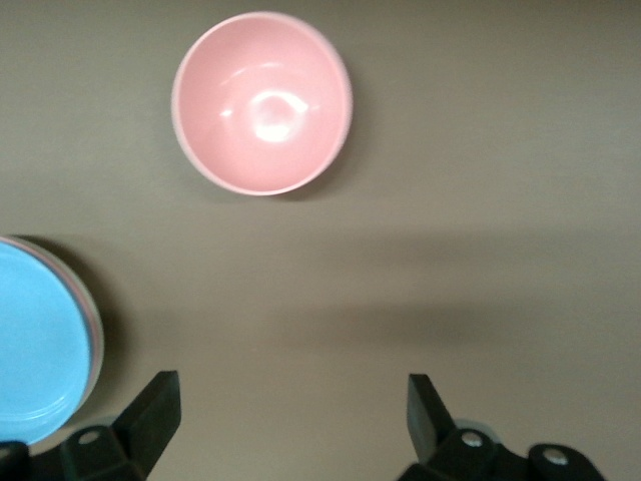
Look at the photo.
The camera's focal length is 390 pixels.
**lateral offset of the pink plate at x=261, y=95 from the gripper fingers?
A) left 1.6 inches B) right 1.6 inches**
A

**As seen by the hand camera, should the hand move up or down to line up on the pink plate?
A) down B) up**
B

**how far ahead along the gripper direction is the pink plate
A) 14.3 inches B) 7.8 inches C) 4.3 inches D) 2.3 inches**
B

